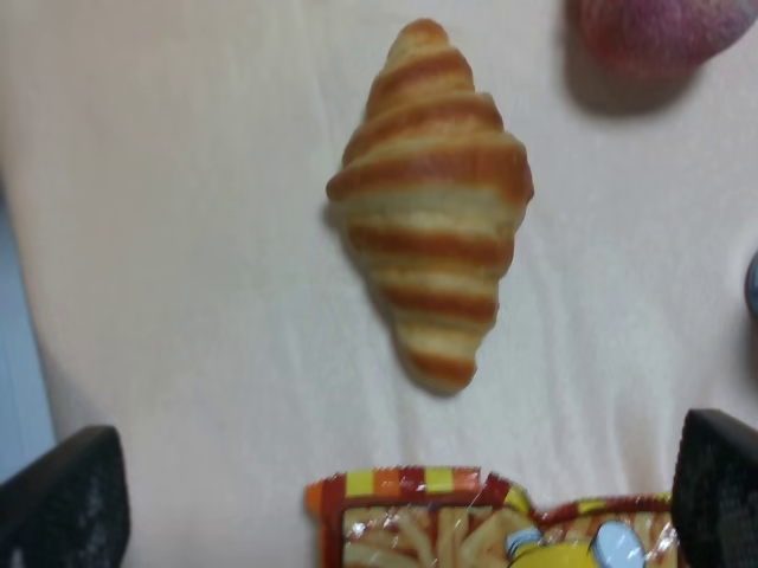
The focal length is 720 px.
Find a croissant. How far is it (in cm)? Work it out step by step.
Pixel: (430, 192)
Edge pixels: (334, 175), (515, 229)
Apparent size = √((515 − 334)² + (229 − 175)²) = 189 px
Physical size ≈ 7.8 cm
Distance from the camera = focal length × physical size ÷ apparent size = 720 × 7.8 ÷ 189 = 29.7 cm
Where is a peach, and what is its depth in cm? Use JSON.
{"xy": [641, 38], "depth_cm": 28.2}
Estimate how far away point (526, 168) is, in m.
0.300
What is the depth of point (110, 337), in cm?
32.2
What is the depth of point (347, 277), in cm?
32.6
